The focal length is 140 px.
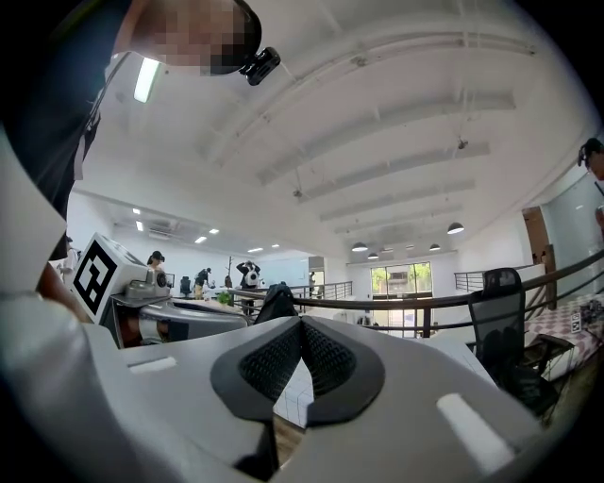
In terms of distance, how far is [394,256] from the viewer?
5.663 m

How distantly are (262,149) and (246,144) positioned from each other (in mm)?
330

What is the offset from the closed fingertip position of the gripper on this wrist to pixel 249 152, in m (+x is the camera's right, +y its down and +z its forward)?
(-0.973, -1.789, 2.192)

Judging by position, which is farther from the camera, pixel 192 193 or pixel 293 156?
pixel 293 156

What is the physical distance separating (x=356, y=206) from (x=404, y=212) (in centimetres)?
175.7

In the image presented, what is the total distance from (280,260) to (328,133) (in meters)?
4.945

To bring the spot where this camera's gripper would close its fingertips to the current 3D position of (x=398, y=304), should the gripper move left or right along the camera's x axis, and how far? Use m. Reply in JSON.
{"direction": "right", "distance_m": 0.789}

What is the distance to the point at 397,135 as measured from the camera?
195.8 centimetres

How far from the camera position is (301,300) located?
149.6 cm

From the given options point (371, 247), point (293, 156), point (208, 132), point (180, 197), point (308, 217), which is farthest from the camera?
point (371, 247)

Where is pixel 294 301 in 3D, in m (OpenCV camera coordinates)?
(-0.081, 0.618, 1.511)

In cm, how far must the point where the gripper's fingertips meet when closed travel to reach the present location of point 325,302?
136.5

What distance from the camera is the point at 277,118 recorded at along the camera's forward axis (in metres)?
1.737

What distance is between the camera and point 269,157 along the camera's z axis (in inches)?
98.29

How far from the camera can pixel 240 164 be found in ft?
8.394

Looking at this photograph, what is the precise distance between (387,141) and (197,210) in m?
3.792

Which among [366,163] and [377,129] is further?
[366,163]

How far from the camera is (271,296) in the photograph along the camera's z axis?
56.38 inches

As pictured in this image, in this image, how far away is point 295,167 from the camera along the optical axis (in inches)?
107.30

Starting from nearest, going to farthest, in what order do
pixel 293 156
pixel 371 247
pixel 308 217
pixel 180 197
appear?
pixel 180 197 < pixel 293 156 < pixel 308 217 < pixel 371 247

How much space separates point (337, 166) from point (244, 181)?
6.968 feet

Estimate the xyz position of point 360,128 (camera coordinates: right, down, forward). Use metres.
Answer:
(0.982, -1.987, 1.933)

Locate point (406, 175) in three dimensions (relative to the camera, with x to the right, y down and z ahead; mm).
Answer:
(2580, -1726, 2879)

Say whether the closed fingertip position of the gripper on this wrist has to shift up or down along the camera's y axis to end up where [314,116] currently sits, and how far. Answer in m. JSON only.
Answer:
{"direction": "up", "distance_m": 2.042}

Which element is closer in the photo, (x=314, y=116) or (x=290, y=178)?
(x=314, y=116)

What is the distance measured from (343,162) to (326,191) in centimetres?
95.6

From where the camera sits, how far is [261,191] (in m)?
3.375
